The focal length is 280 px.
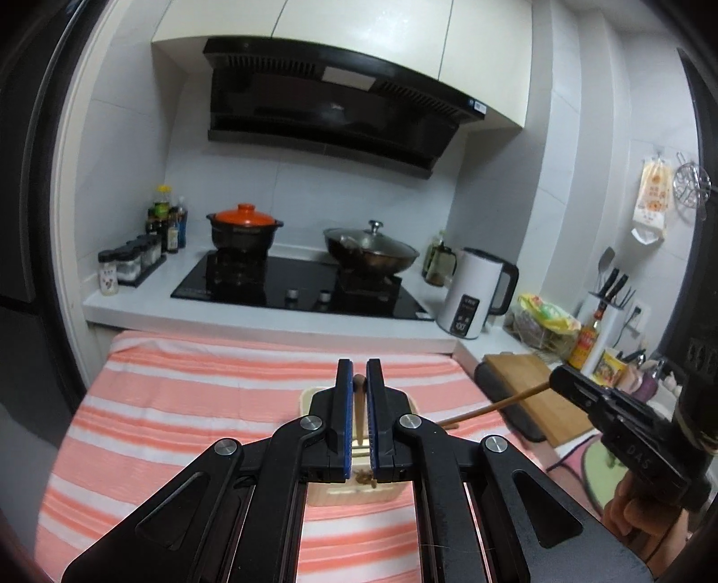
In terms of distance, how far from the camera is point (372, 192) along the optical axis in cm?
108.9

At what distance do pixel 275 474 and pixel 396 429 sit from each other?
3.7cm

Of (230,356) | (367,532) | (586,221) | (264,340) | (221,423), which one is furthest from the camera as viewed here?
(586,221)

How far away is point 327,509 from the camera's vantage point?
29.3cm

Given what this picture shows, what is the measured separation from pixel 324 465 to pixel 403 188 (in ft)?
3.87

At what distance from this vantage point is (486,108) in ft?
2.22

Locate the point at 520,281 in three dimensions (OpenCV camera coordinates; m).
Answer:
(0.567, -0.053, 0.835)

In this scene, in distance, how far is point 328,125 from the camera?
2.642ft

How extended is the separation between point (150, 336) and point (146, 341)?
0.01 metres

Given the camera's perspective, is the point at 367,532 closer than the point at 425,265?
Yes

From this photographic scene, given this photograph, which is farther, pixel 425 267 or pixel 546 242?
pixel 425 267

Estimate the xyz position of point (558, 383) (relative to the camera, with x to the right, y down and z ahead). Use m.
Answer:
(0.146, 0.062, 0.154)

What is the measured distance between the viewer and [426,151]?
3.004ft

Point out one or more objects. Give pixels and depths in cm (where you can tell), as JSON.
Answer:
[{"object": "hob", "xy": [296, 287]}, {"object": "cream utensil holder", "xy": [359, 496], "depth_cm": 29.4}, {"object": "striped tablecloth", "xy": [180, 404], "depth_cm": 38.2}]

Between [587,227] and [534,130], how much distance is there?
37.9cm

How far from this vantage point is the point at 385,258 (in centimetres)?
78.1

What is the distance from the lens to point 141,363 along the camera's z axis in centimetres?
42.5

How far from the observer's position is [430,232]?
1216mm
